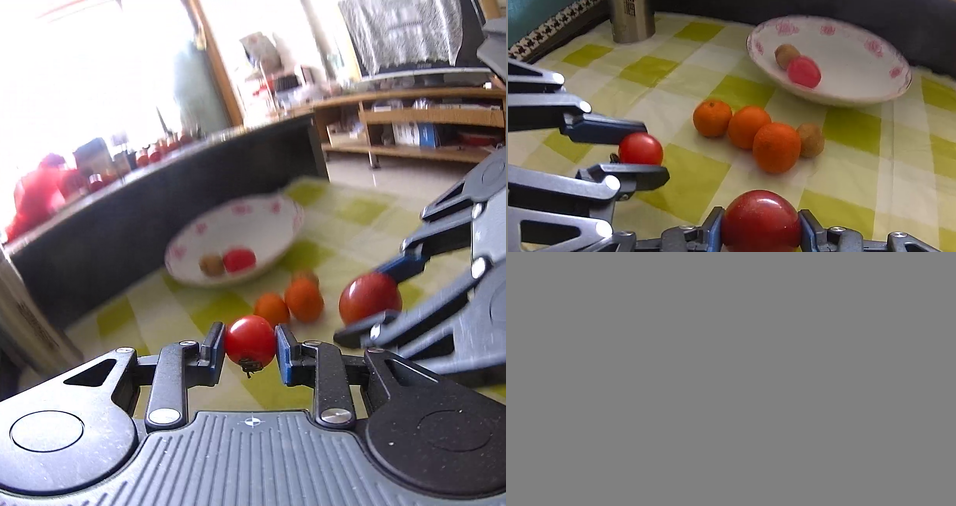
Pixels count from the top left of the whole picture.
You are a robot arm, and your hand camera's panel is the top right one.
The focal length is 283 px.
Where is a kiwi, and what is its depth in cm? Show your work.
Location: (811, 140)
Edges: (809, 123), (813, 158)
Apparent span = sqrt((813 - 809)^2 + (158 - 123)^2) = 35 px
Actual span ≈ 2.6 cm
Distance from the camera = focal length * actual span / apparent span = 283 * 2.6 / 35 = 21.0 cm
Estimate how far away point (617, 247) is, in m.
0.081
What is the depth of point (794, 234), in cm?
12.2
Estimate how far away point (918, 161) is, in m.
0.226
